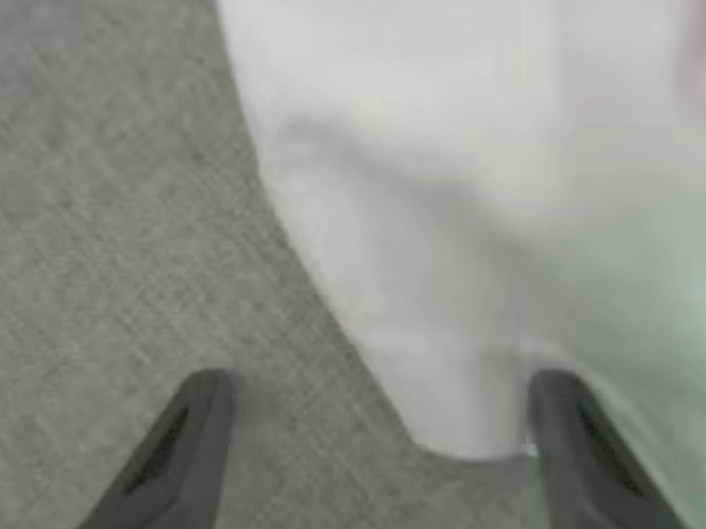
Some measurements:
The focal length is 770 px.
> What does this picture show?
It shows a close-up of a pale, soft-looking piece of material on a grey textured surface, with two dark gripper fingers at the bottom edge.
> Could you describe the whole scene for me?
A grey, woven-looking surface fills the left side, and a whitish material with a faint green tint covers much of the right. Two dark grey gripper fingers reach in from the bottom, one over the grey surface and the other by the lower edge of the pale material. The view is close and rather blurry.
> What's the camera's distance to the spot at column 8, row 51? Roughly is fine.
11 cm
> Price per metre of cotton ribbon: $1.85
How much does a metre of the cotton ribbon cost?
It costs $1.85 per metre.
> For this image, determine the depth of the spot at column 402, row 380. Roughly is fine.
10 cm
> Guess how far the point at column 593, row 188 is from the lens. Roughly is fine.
7 cm
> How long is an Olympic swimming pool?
50 metres
